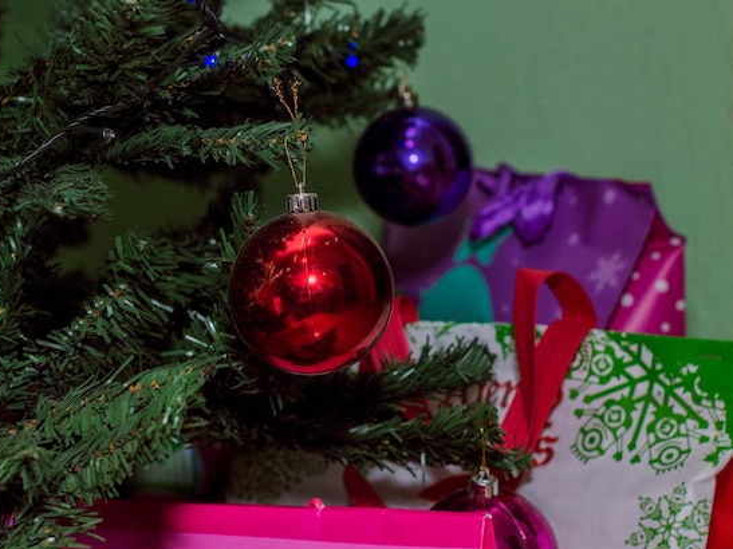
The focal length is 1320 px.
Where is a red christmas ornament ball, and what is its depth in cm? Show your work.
Pixel: (310, 289)
Opposite edges: (300, 193), (320, 372)
Apparent size = sqrt((320 - 300)^2 + (372 - 193)^2) = 180 px
Actual size: about 7.3 cm
Distance from the camera = focal length * actual size / apparent size = 1320 * 7.3 / 180 = 53.5 cm
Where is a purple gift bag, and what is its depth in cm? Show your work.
Pixel: (550, 241)
Opposite edges: (383, 244), (681, 255)
Apparent size = sqrt((681 - 383)^2 + (255 - 244)^2) = 298 px
Actual size: about 16.9 cm
Distance from the camera = focal length * actual size / apparent size = 1320 * 16.9 / 298 = 74.9 cm
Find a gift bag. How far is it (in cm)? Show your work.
Pixel: (596, 427)
Opposite edges: (390, 347), (730, 486)
Apparent size = sqrt((730 - 390)^2 + (486 - 347)^2) = 367 px
Actual size: about 17.2 cm
Distance from the camera = focal length * actual size / apparent size = 1320 * 17.2 / 367 = 61.9 cm
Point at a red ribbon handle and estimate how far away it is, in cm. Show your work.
Pixel: (546, 352)
Opposite edges: (523, 447), (560, 272)
Apparent size = sqrt((560 - 523)^2 + (447 - 272)^2) = 179 px
Actual size: about 8.6 cm
Distance from the camera = focal length * actual size / apparent size = 1320 * 8.6 / 179 = 63.4 cm
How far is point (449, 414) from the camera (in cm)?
59.9
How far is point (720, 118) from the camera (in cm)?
75.1
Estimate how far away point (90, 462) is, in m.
0.505
